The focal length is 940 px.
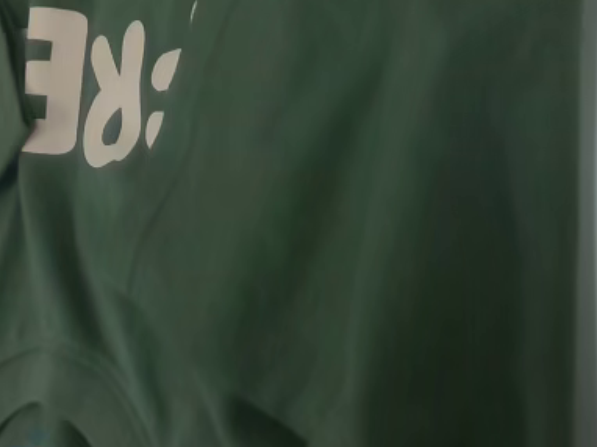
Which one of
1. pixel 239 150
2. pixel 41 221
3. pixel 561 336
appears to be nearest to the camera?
pixel 561 336

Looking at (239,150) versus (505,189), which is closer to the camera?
(505,189)

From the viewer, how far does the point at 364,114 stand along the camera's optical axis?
243 millimetres

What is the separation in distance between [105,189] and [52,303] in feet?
0.157

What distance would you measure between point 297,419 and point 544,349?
0.073m

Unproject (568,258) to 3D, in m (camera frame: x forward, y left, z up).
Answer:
(0.207, -0.058, -0.008)

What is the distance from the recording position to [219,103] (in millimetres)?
285

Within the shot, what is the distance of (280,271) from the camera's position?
26.0cm

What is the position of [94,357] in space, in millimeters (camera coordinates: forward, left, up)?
(325, 71, -46)

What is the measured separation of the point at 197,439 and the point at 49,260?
106 mm

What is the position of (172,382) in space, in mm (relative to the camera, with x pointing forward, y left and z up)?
(288, 39, -49)

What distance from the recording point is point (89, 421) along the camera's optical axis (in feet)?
1.053

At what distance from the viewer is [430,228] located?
0.715ft

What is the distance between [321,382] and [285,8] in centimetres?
10.3

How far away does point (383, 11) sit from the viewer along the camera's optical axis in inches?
9.49

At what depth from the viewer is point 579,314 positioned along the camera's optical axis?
0.205m

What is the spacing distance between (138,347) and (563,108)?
158 mm

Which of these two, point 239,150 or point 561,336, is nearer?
point 561,336

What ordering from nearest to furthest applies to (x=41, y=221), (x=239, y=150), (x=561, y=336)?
(x=561, y=336), (x=239, y=150), (x=41, y=221)

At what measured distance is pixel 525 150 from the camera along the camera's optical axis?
212 millimetres

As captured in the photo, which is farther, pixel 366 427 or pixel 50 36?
pixel 50 36

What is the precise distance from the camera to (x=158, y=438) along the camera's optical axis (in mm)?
290

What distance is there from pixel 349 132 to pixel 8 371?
0.193 meters
